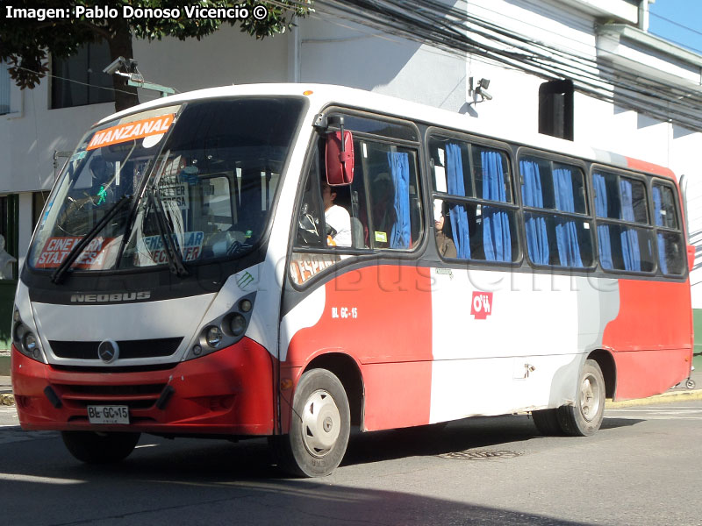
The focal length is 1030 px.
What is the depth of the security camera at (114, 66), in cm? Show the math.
Edge pixels: (105, 73), (124, 58)
Real size: about 36.9 cm
Size in pixels = sqrt((124 - 105)^2 + (73 - 58)^2) = 24 px
Distance from the camera = focal length * real size / size in pixels = 1030 * 36.9 / 24 = 1583.6 cm
